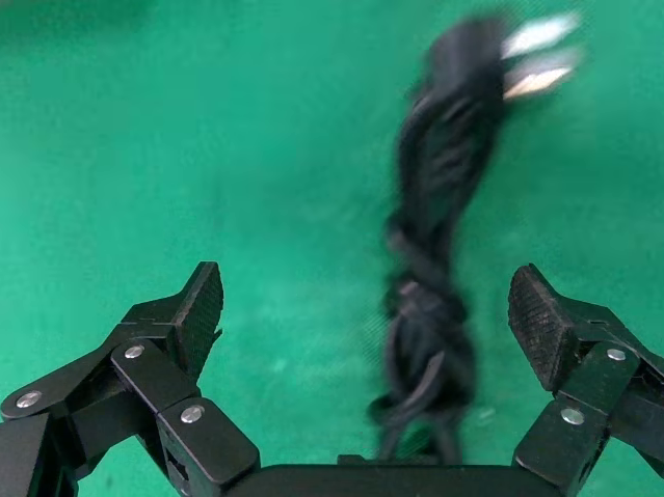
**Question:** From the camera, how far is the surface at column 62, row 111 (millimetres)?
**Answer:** Close to 206 millimetres.

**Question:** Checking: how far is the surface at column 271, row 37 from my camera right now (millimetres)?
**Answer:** Looks like 183 millimetres.

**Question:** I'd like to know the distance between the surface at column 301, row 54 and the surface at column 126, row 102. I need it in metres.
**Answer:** Just about 0.083 metres.

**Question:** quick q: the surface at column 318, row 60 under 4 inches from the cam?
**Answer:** no

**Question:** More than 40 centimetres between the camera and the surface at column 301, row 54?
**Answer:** no

